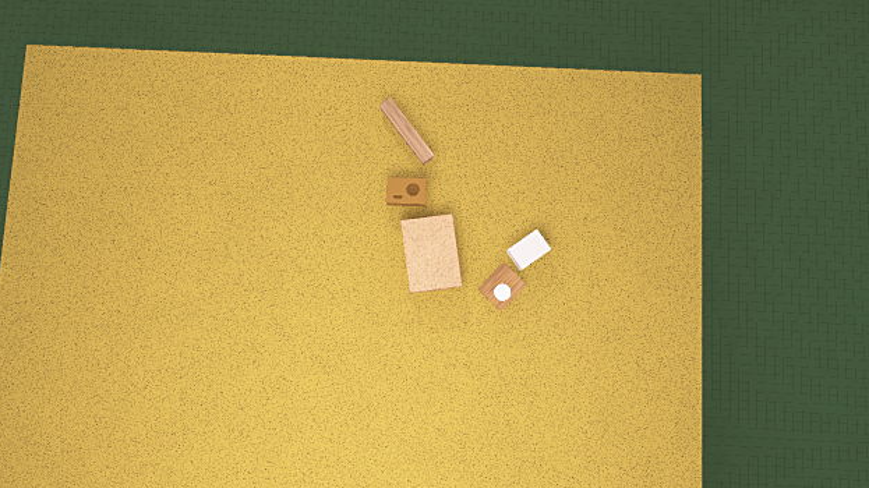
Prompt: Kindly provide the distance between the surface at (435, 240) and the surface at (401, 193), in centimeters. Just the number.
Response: 9.8

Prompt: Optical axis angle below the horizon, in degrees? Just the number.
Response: 82

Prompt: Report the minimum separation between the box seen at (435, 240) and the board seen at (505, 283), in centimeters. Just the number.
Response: 2.7

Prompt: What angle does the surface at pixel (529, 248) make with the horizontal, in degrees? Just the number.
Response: 0

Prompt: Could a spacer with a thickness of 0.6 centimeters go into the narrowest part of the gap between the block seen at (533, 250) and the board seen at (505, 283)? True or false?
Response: true

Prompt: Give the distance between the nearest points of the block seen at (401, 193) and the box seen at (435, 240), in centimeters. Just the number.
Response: 2.3

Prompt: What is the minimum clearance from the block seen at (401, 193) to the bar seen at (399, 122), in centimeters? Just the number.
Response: 2.7

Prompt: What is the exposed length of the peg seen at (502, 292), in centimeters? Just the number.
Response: 0.7

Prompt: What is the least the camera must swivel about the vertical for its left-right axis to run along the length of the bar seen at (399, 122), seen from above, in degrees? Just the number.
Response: 53

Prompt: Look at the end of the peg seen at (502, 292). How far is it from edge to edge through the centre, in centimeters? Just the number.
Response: 2.7

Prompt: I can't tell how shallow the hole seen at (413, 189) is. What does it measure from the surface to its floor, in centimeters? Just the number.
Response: 1.3

